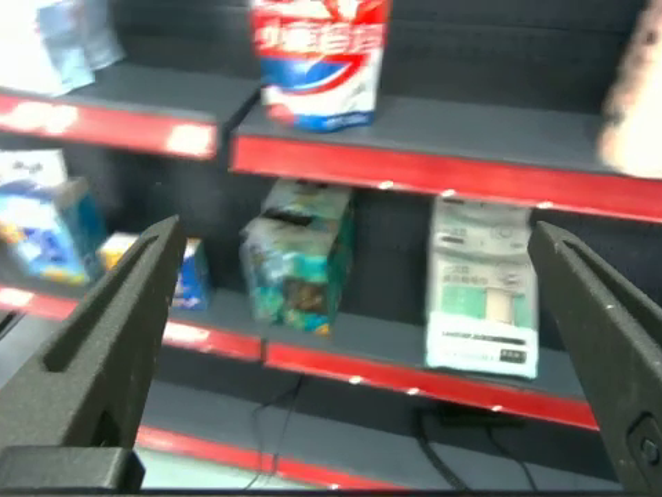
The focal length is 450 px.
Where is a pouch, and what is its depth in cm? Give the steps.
Location: (320, 55)
Edges: (261, 66), (379, 66)
Size in pixels = 379 - 261 = 118 px
Physical size ≈ 13.5 cm
Distance from the camera = focal length × physical size / size in pixels = 450 × 13.5 / 118 = 51.5 cm
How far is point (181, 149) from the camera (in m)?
0.530
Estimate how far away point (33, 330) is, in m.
1.186
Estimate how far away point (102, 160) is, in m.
0.947
